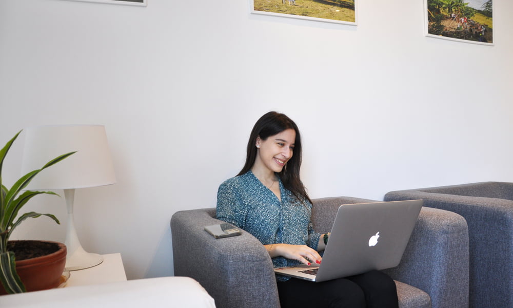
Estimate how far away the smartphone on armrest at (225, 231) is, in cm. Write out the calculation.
Edges: (207, 232), (238, 228)
Real size ~ 11.6 cm
Size in the image = sqrt((238 - 207)**2 + (232 - 228)**2) = 31 px
Focal length ~ 400 px
Depth = focal length * real size / size in the image = 400 * 11.6 / 31 = 149.7 cm
